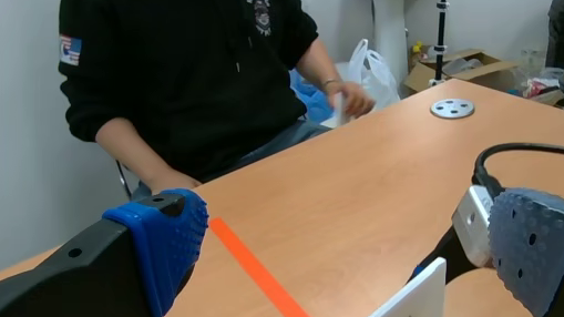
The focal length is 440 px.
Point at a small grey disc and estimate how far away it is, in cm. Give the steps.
Pixel: (449, 109)
Edges: (431, 109), (474, 109)
Size in the image = 474 - 431 = 43 px
Actual size ≈ 7.5 cm
Depth = focal length · actual size / size in the image = 440 · 7.5 / 43 = 76.7 cm
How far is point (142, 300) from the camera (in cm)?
9.8
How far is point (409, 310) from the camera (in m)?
0.269
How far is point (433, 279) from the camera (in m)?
0.276
